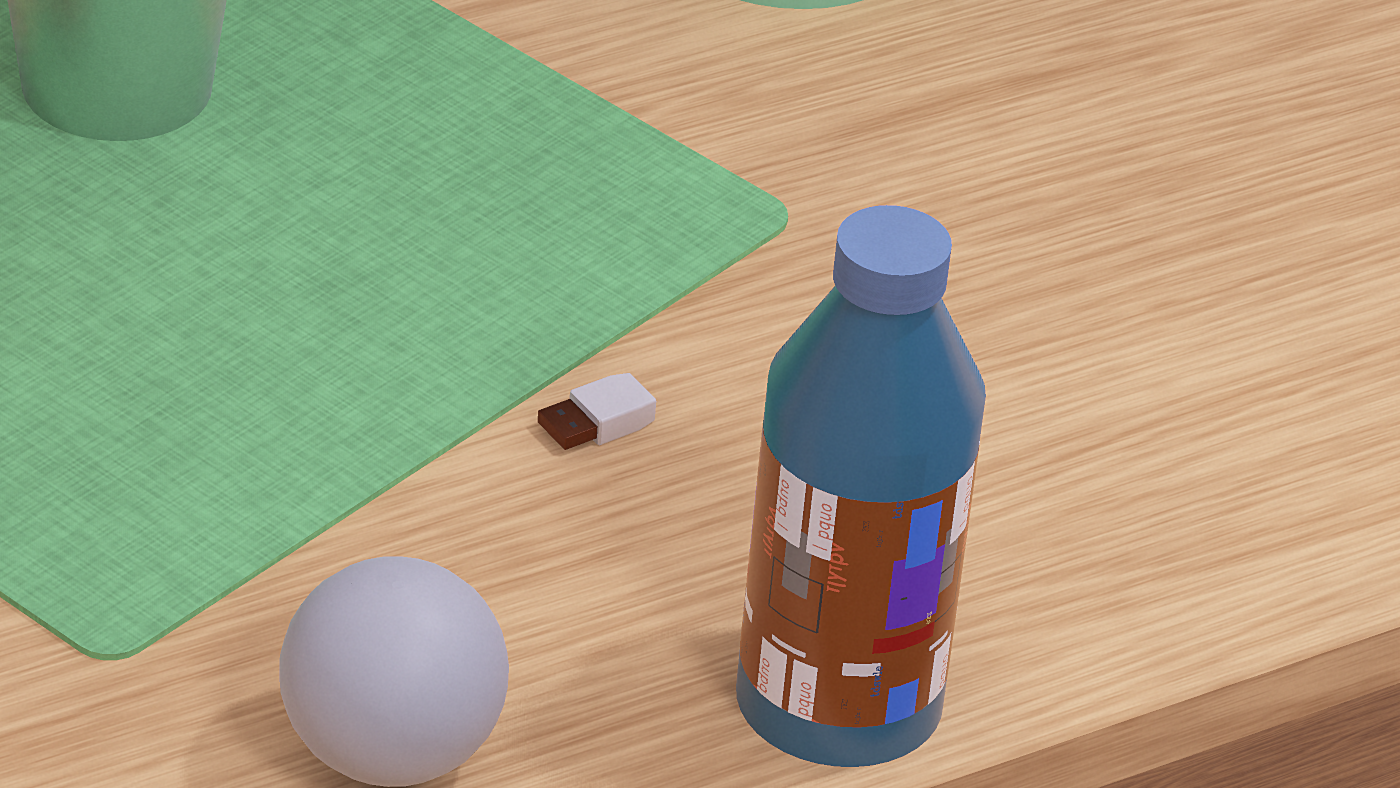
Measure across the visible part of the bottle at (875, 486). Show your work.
Physical size ≈ 5.8 cm
Endpoints: (758, 472), (971, 499)
Apparent size = √((971 - 758)² + (499 - 472)²) = 215 px
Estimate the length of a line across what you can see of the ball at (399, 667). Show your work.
Physical size ≈ 6.1 cm
Endpoints: (291, 722), (496, 620)
Apparent size = √((496 - 291)² + (722 - 620)²) = 229 px
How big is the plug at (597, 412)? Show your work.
Physical size ≈ 3.4 cm
Endpoints: (547, 431), (649, 393)
Apparent size = √((649 - 547)² + (431 - 393)²) = 109 px
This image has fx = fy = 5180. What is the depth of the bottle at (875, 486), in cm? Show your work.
Distance = focal length · physical size / apparent size = 5180 · 5.8 / 215 = 139.7 cm
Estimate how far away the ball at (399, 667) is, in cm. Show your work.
Distance = focal length · physical size / apparent size = 5180 · 6.1 / 229 = 138.0 cm
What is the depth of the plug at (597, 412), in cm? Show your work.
Distance = focal length · physical size / apparent size = 5180 · 3.4 / 109 = 161.6 cm
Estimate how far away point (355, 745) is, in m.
1.38
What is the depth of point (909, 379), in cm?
135.3
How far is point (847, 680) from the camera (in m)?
1.41
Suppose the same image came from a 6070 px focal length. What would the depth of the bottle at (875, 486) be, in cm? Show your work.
Distance = focal length · physical size / apparent size = 6070 · 5.8 / 215 = 163.7 cm
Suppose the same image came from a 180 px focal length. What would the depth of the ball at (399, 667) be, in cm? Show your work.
Distance = focal length · physical size / apparent size = 180 · 6.1 / 229 = 4.8 cm
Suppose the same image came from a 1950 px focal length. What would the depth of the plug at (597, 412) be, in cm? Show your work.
Distance = focal length · physical size / apparent size = 1950 · 3.4 / 109 = 60.8 cm
